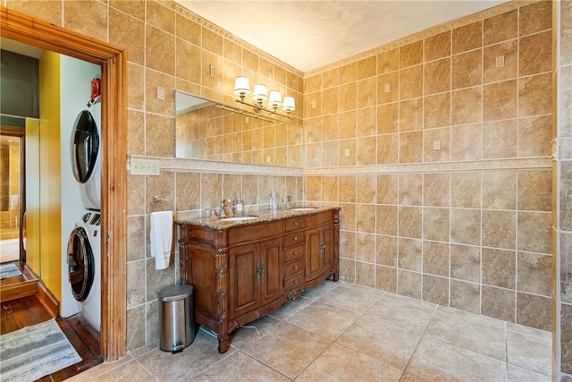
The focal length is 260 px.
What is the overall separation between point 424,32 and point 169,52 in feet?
7.98

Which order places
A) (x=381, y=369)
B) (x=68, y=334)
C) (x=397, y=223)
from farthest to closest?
(x=397, y=223) > (x=68, y=334) > (x=381, y=369)

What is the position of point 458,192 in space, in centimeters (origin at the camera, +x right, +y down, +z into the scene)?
(162, 2, 245)

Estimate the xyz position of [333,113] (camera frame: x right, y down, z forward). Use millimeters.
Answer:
(605, -984, 3285)

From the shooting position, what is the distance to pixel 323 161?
11.1 ft

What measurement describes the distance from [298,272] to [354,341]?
77 centimetres

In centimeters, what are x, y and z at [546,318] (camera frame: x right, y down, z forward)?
(210, 102, 209)

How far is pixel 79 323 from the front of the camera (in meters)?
2.28

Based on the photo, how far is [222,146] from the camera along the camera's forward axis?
254cm

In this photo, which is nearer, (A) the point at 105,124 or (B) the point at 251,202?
(A) the point at 105,124

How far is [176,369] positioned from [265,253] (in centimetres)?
96

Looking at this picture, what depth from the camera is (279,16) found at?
232 cm

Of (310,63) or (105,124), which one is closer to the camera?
(105,124)

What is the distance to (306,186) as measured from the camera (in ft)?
11.7

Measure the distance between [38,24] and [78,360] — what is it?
83.6 inches

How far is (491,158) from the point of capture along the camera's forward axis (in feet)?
7.49

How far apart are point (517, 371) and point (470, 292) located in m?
0.83

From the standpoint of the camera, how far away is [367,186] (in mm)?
3000

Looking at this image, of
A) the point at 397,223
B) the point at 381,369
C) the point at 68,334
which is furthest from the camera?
the point at 397,223

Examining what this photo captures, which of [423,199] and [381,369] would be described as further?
[423,199]

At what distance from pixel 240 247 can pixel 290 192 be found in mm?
1506

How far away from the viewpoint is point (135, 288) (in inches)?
74.1

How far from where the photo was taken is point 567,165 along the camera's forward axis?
1082 mm
